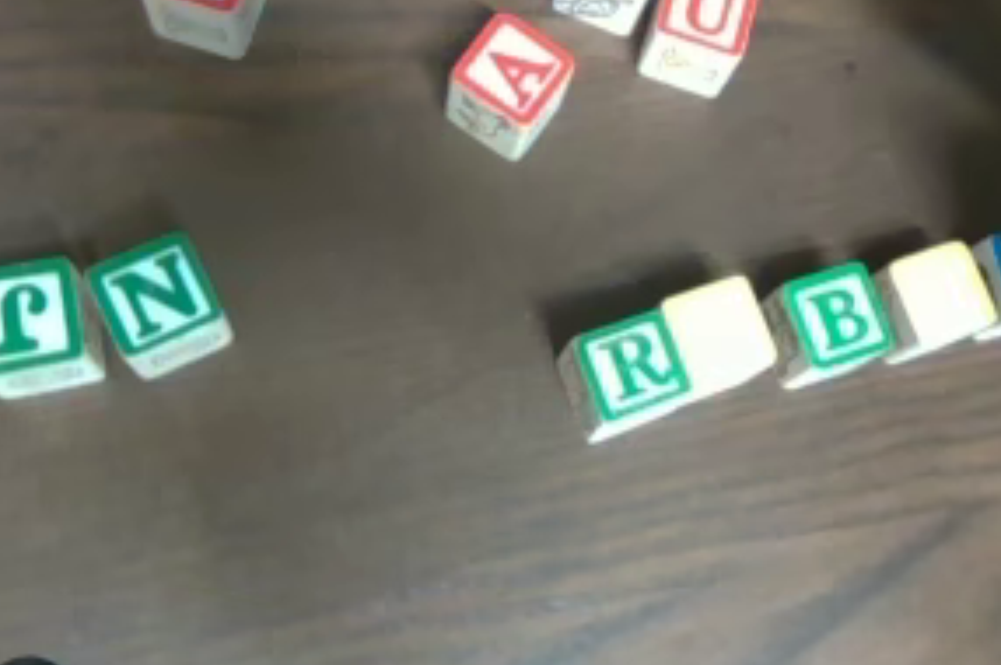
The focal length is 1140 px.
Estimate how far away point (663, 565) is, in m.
0.359
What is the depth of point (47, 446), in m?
0.329
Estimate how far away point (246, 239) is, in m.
0.357
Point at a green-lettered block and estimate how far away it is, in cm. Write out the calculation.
Pixel: (155, 299)
Edges: (134, 248), (185, 364)
Size in the image = sqrt((185 - 134)^2 + (364 - 248)^2) = 127 px
Physical size: about 3.6 cm
Depth = focal length * physical size / size in the image = 1140 * 3.6 / 127 = 32.3 cm
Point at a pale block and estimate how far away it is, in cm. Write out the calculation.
Pixel: (705, 5)
Edges: (657, 15), (747, 45)
Size in the image = sqrt((747 - 657)^2 + (45 - 15)^2) = 95 px
Physical size: about 3.1 cm
Depth = focal length * physical size / size in the image = 1140 * 3.1 / 95 = 37.2 cm
